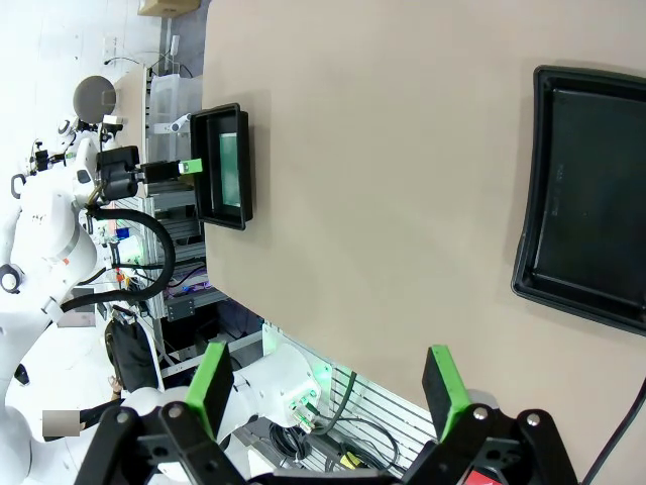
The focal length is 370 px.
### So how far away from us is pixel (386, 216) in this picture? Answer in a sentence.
In camera coordinates, pixel (386, 216) has a depth of 39.5 centimeters.

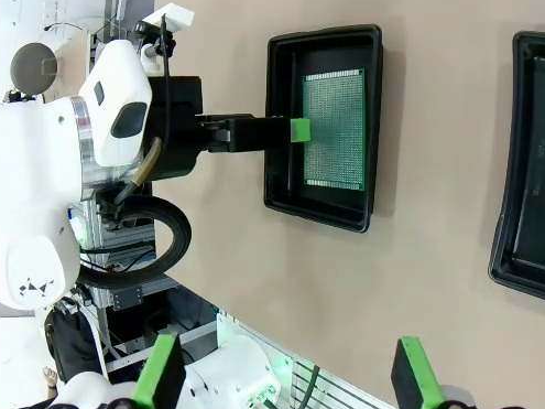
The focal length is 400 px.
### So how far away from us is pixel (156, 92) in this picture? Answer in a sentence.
In camera coordinates, pixel (156, 92) has a depth of 29.5 centimeters.

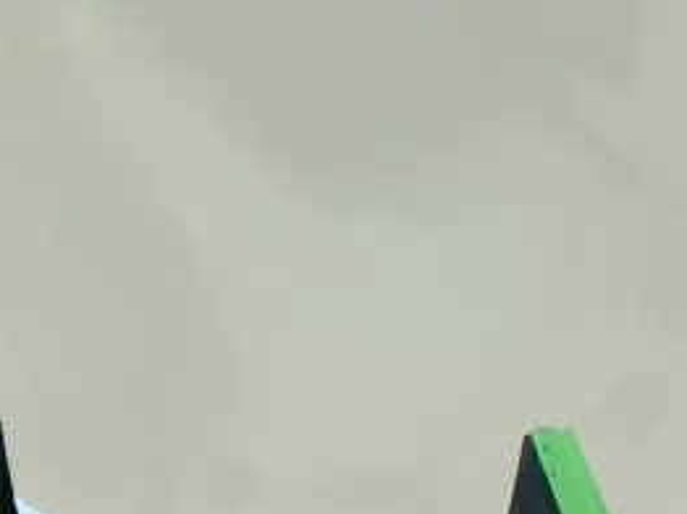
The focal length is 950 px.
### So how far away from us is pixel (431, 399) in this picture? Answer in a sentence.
In camera coordinates, pixel (431, 399) has a depth of 30.4 centimeters.

